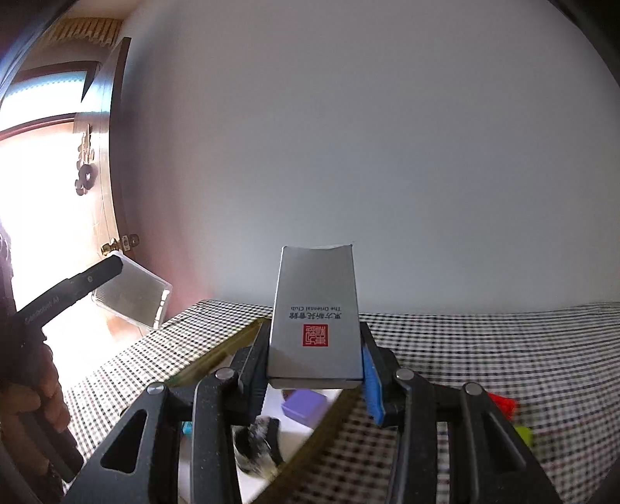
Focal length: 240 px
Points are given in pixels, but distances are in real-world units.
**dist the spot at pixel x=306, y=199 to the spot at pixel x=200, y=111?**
My estimate is 41.3 centimeters.

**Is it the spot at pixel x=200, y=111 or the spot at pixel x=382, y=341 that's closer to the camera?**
The spot at pixel x=382, y=341 is in front.

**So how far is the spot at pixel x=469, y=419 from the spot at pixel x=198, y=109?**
75.4 centimeters

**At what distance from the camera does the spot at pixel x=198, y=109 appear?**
I'd estimate 50.0 centimeters.

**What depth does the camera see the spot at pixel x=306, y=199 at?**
The spot at pixel x=306, y=199 sits about 47.4 centimeters away.

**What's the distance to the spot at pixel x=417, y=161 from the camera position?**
35.6 centimeters.

